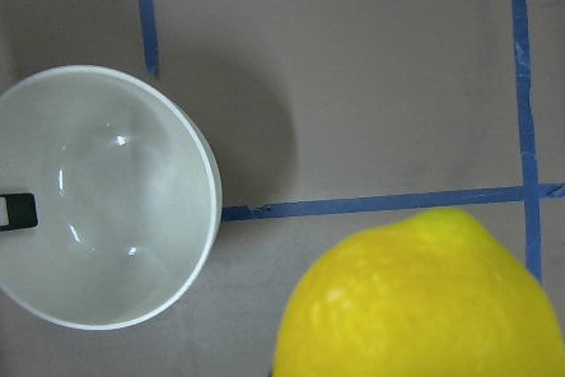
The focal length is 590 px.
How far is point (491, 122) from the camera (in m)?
0.39
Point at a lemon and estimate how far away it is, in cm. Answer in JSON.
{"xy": [421, 369], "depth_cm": 11.0}
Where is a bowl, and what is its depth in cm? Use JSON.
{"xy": [116, 166], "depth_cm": 40.6}
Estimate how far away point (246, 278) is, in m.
0.41
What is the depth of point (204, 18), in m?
0.39
